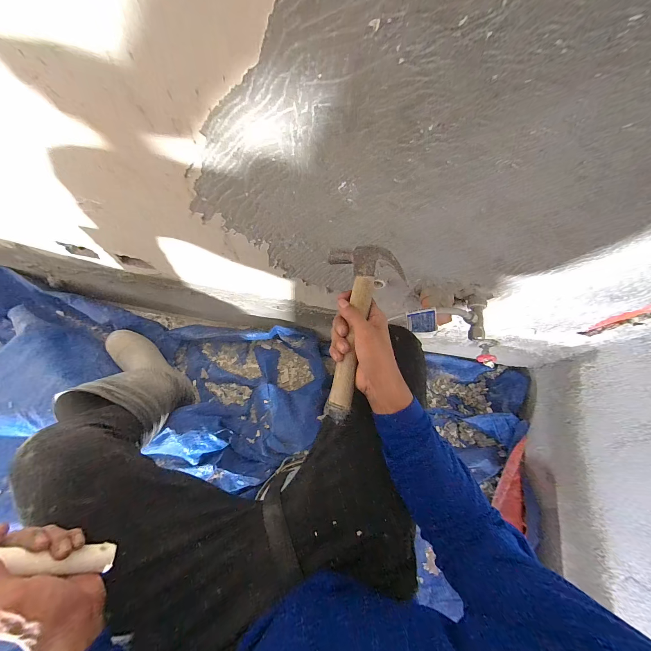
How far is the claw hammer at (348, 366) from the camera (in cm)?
38.9
